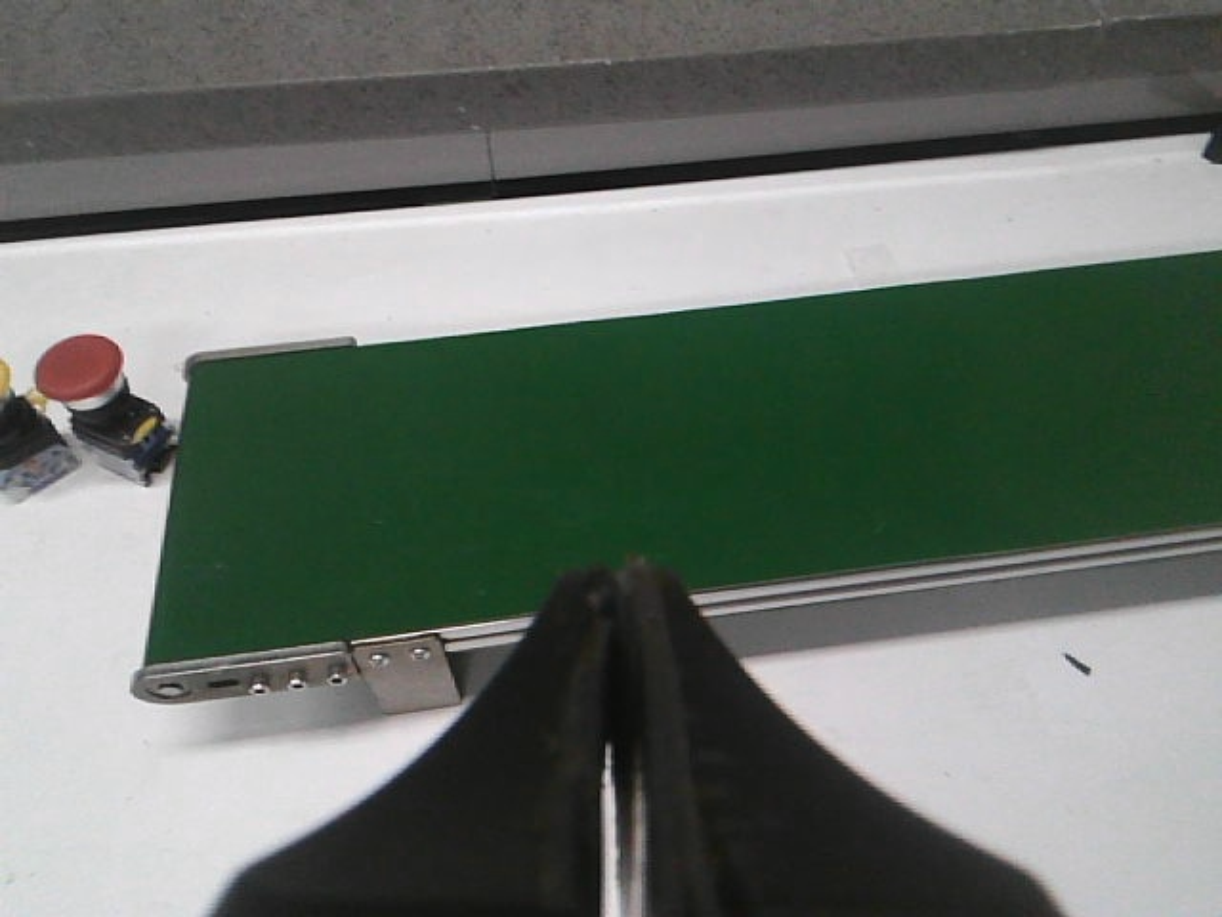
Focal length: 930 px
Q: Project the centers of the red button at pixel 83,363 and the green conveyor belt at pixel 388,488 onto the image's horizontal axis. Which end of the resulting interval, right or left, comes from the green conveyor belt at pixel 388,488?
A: right
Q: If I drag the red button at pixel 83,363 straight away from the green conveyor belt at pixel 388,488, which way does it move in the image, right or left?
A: left
